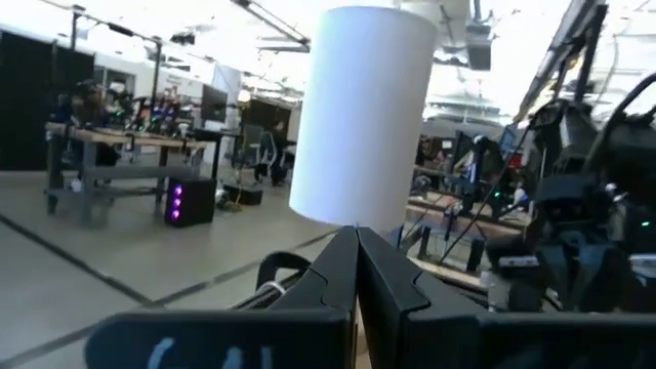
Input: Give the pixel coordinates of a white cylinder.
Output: <365, 113>
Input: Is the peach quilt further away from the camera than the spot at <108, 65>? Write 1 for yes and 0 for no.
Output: No peach quilt in view.
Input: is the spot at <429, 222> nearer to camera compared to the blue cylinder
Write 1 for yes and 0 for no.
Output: Not in the image.
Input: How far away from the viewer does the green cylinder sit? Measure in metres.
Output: Not in this picture.
